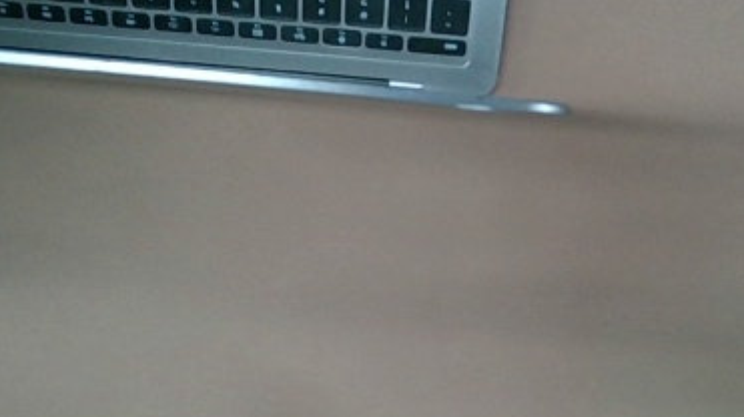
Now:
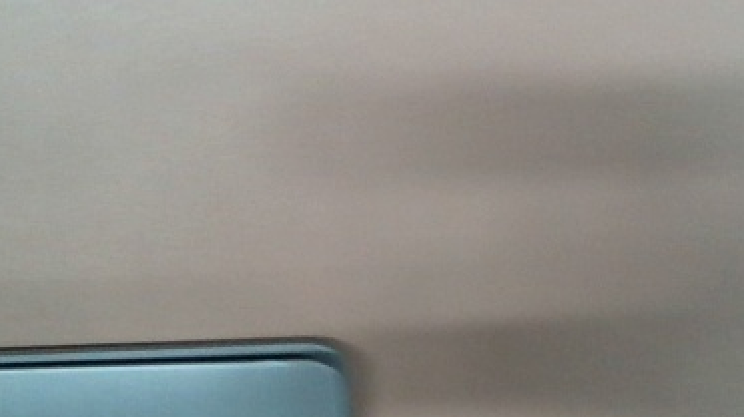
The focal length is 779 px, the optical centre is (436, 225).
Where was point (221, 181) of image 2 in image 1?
out of view
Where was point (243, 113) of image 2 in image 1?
out of view
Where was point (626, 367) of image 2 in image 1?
out of view
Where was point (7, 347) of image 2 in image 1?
out of view
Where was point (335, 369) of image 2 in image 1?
out of view
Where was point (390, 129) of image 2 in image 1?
out of view
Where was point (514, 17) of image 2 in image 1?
out of view
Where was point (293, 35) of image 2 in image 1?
out of view
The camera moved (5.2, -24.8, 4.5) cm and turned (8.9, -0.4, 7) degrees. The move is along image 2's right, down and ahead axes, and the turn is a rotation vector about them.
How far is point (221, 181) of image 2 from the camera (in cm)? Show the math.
In image 1: out of view, so can't triangulate
Depth by eye ≈ 25.1 cm
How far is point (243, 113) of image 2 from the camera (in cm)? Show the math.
In image 1: out of view, so can't triangulate
Depth by eye ≈ 24.5 cm
